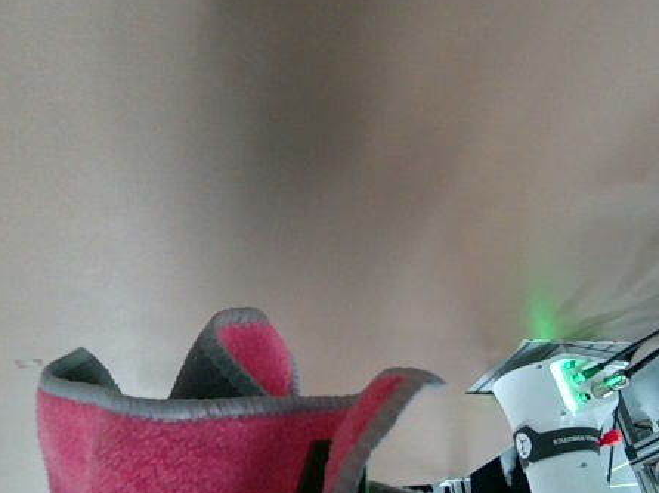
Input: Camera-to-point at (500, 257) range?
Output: 61.0 cm.
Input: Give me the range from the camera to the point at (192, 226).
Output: 52.6 cm.
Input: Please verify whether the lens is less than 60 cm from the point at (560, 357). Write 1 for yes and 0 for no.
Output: 0
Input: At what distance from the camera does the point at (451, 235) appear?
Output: 57.0 cm.
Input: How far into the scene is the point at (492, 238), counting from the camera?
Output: 58.1 cm.
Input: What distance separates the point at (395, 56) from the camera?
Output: 40.1 cm.
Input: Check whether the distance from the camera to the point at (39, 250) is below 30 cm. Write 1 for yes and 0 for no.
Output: 0
